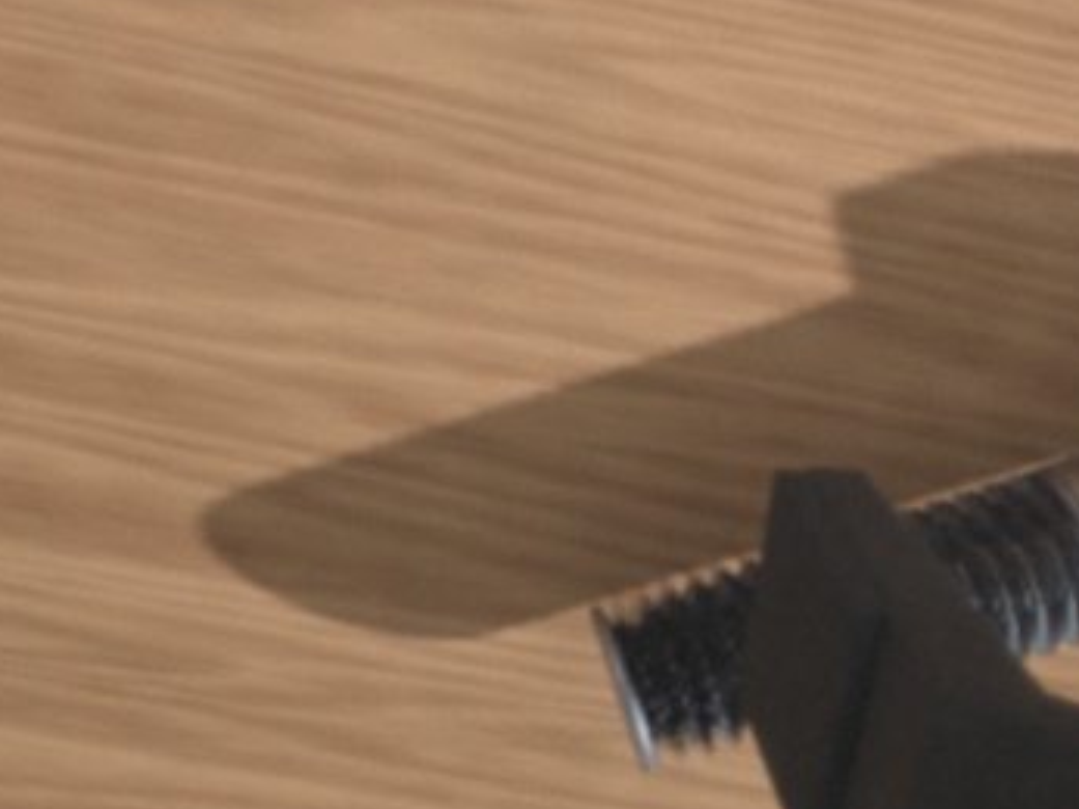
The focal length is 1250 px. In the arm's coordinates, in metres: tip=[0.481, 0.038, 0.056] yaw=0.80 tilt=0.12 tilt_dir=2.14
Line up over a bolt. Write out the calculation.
Bolt: pixel (1002, 552)
Going straight down, the gripper lands at: (271, 390)
Error right in the image ≈ 0.080 m
Error up in the image ≈ -0.010 m
Image right, in the arm's axes = (cos(yaw), sin(yaw)) = (cos(0.80), sin(0.80)) = (0.697, 0.717)
Image up, in the arm's axes = (-sin(yaw), cos(yaw)) = (-0.717, 0.697)
Move = error right × image right + error up × image up = 0.080 × (0.697, 0.717) + (-0.010) × (-0.717, 0.697) = (0.063, 0.050) m
Goal = tip + move = (0.481, 0.038) + (0.063, 0.050) = (0.544, 0.088) m
Length of the move = √(0.063² + 0.050²) = 0.080 m
Already lined up (within 0.02 m)? 0.080 ≥ 0.02, so no
